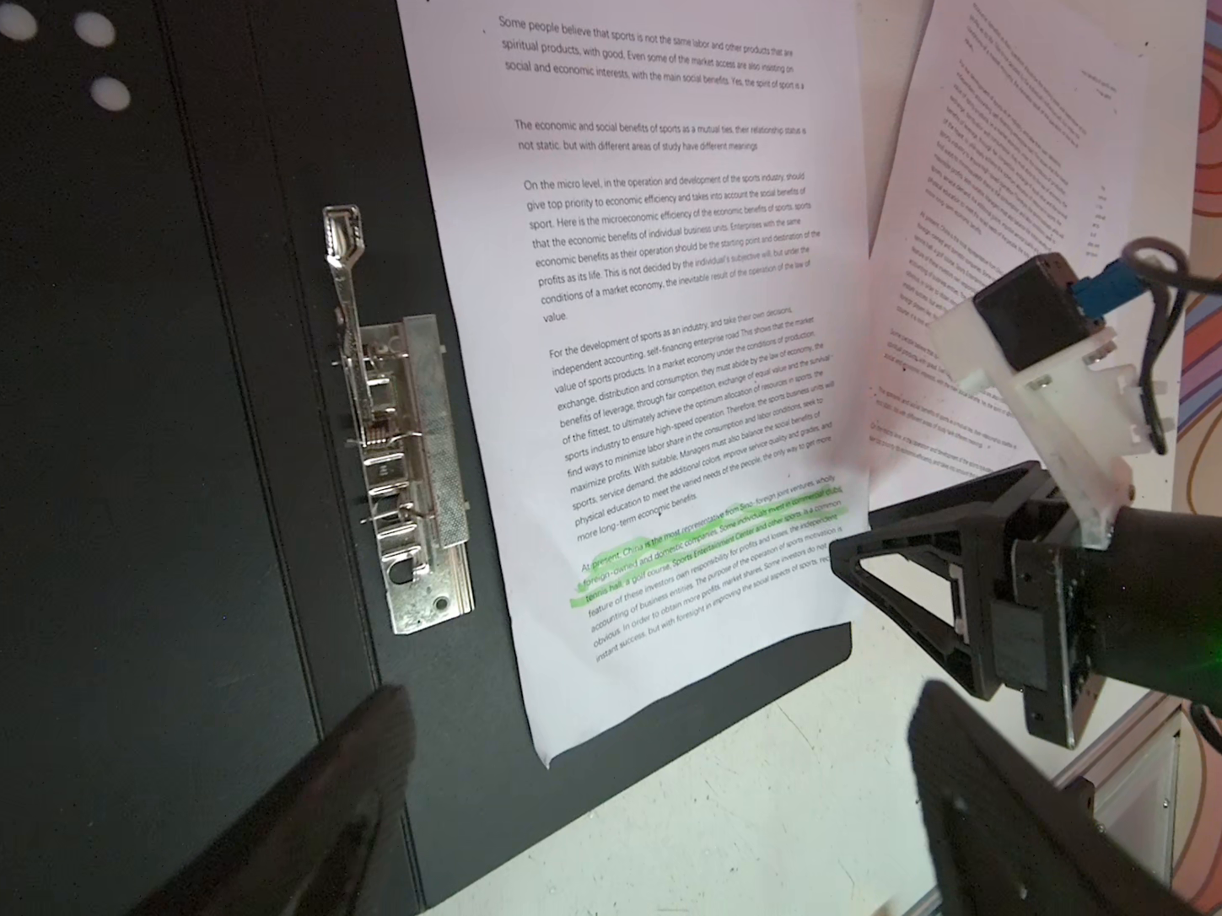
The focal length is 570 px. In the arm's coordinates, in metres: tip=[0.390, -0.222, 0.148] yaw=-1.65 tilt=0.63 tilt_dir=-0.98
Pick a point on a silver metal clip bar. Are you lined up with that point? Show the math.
Silver metal clip bar: pixel (390, 355)
Where the gripper would land, going straight down: (473, 530)
Gap right in the picture: about -0.024 m
Gap up in the picture: about 0.057 m
Picture right, in the arm's axes = (cos(yaw), sin(yaw)) = (cos(-1.65), sin(-1.65)) = (-0.079, -0.997)
Picture up, in the arm's axes = (-sin(yaw), cos(yaw)) = (0.997, -0.079)
Move = gap right * picture right + gap up * picture up = -0.024 * (-0.079, -0.997) + 0.057 * (0.997, -0.079) = (0.059, 0.019) m
Target = tip + move = (0.390, -0.222) + (0.059, 0.019) = (0.449, -0.203) m
Length of the move = sqrt(0.059^2 + 0.019^2) = 0.062 m
Lined up (within 0.02 m)? 0.062 >= 0.02, so no
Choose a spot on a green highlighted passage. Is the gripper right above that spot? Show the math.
Green highlighted passage: pixel (621, 566)
Where the gripper would land, going straight down: (473, 530)
Gap right in the picture: about 0.064 m
Gap up in the picture: about -0.028 m
Picture right, in the arm's axes = (cos(yaw), sin(yaw)) = (cos(-1.65), sin(-1.65)) = (-0.079, -0.997)
Picture up, in the arm's axes = (-sin(yaw), cos(yaw)) = (0.997, -0.079)
Move = gap right * picture right + gap up * picture up = 0.064 * (-0.079, -0.997) + (-0.028) * (0.997, -0.079) = (-0.033, -0.062) m
Target = tip + move = (0.390, -0.222) + (-0.033, -0.062) = (0.357, -0.284) m
Length of the move = sqrt((-0.033)^2 + (-0.062)^2) = 0.070 m
Lined up (within 0.02 m)? 0.070 >= 0.02, so no
